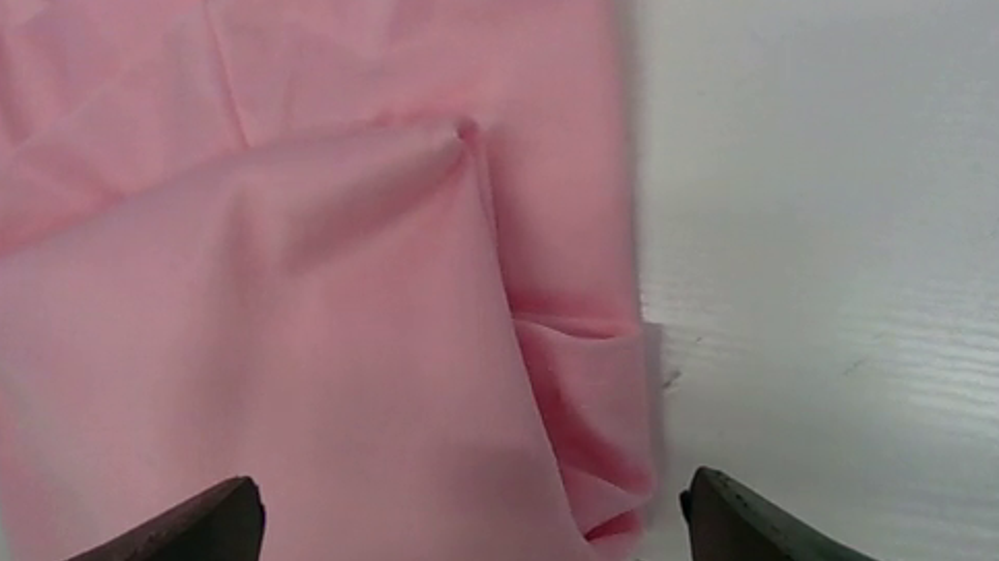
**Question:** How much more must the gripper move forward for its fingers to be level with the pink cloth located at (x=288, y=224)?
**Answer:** Estimated 8.7 centimeters.

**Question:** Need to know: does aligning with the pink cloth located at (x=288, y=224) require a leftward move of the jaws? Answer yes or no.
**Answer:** Yes.

